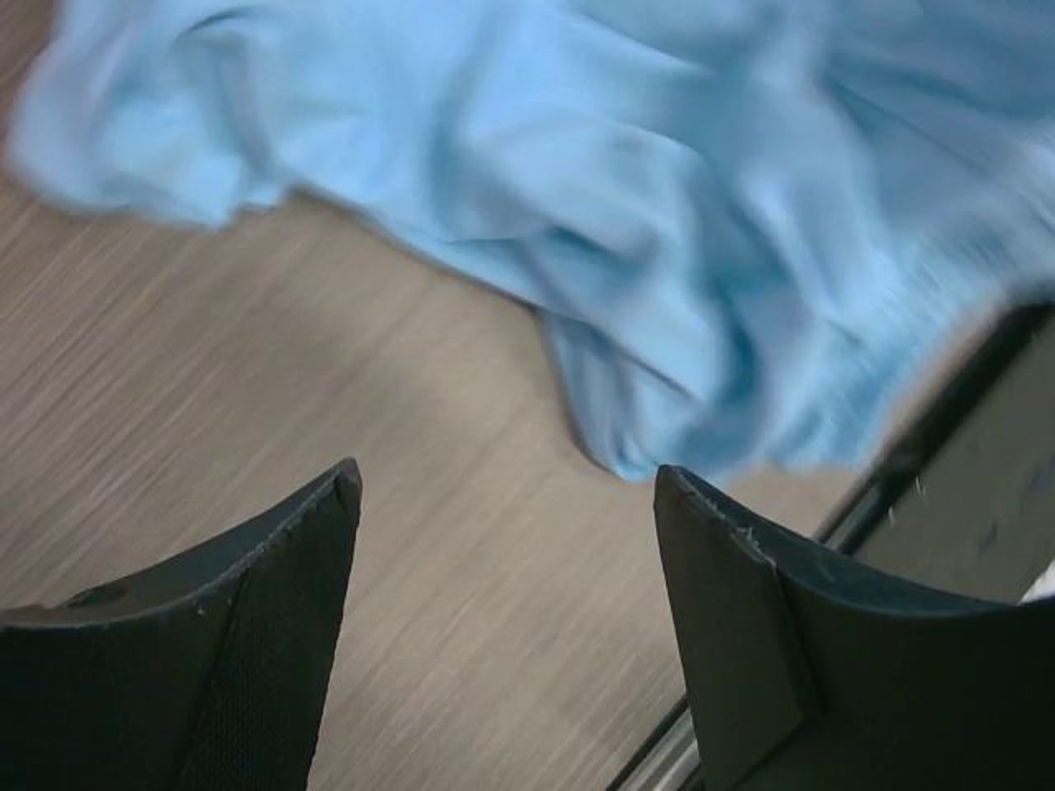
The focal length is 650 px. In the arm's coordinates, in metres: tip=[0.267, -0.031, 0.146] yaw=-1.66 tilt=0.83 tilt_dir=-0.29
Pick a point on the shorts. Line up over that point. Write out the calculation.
Shorts: pixel (660, 215)
Where the gripper would land: (450, 419)
Offset right in the image: about 0.074 m
Offset up in the image: about 0.081 m
Image right, in the arm's axes = (cos(yaw), sin(yaw)) = (cos(-1.66), sin(-1.66)) = (-0.089, -0.996)
Image up, in the arm's axes = (-sin(yaw), cos(yaw)) = (0.996, -0.089)
Move = offset right * image right + offset up * image up = 0.074 * (-0.089, -0.996) + 0.081 * (0.996, -0.089) = (0.074, -0.081) m
Target = tip + move = (0.267, -0.031) + (0.074, -0.081) = (0.341, -0.112) m
Length of the move = sqrt(0.074^2 + (-0.081)^2) = 0.110 m
Lined up to begin with (within 0.02 m)? 0.110 >= 0.02, so no
